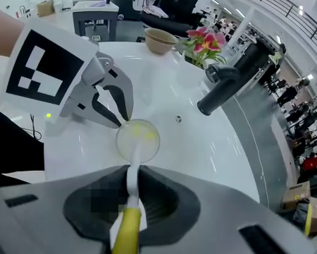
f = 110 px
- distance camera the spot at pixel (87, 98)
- Looks like 12.0 centimetres.
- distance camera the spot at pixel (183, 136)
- Looks like 23.9 centimetres.
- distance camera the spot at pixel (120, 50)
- Looks like 26.5 centimetres.
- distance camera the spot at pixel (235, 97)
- Looks like 150.9 centimetres.
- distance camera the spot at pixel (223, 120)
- Looks like 27.0 centimetres.
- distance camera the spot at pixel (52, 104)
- Looks like 6.7 centimetres.
